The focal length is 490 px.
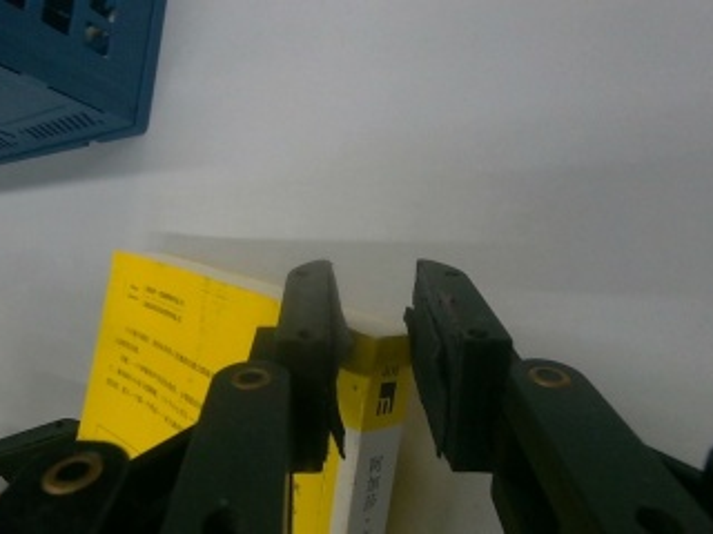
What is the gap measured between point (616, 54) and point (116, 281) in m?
0.18

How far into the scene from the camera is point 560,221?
5.23 inches

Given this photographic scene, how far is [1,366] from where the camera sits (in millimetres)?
264

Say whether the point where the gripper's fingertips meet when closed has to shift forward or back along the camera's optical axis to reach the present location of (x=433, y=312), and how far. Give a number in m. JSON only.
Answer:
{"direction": "back", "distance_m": 0.024}

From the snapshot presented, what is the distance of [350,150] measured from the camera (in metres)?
0.17

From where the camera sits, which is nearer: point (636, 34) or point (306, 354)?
point (306, 354)

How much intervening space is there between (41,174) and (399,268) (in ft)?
0.78

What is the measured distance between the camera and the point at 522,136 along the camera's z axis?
14.1cm

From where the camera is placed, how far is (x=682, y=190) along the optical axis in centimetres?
12.1

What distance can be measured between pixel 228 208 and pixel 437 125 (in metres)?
0.09

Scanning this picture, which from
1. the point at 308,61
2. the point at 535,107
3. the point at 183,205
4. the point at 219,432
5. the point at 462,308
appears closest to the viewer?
the point at 219,432

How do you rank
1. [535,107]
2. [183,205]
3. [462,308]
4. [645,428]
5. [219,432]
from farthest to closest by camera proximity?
1. [183,205]
2. [535,107]
3. [645,428]
4. [462,308]
5. [219,432]

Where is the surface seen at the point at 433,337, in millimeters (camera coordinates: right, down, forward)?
(13, 12, 86)

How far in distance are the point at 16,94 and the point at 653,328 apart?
9.75 inches

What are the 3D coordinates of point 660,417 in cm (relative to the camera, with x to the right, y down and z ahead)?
(7.1, 3.5, 11.7)

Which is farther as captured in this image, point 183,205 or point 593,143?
point 183,205

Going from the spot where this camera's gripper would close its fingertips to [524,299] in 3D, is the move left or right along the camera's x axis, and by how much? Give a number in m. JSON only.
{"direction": "right", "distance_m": 0.043}

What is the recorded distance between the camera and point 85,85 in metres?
0.20

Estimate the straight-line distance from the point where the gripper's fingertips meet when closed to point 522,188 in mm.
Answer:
60

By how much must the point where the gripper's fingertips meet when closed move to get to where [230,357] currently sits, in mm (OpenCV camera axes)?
(-37, 16, 20)

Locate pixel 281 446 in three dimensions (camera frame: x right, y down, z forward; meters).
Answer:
(-0.009, 0.021, 0.056)

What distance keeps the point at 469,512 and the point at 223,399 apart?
0.10m

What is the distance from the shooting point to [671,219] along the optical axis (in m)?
0.12

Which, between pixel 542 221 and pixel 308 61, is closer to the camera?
pixel 542 221

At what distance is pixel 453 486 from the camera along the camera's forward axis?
0.14m

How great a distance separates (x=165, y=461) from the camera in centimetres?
6.3

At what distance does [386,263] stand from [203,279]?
5.8 cm
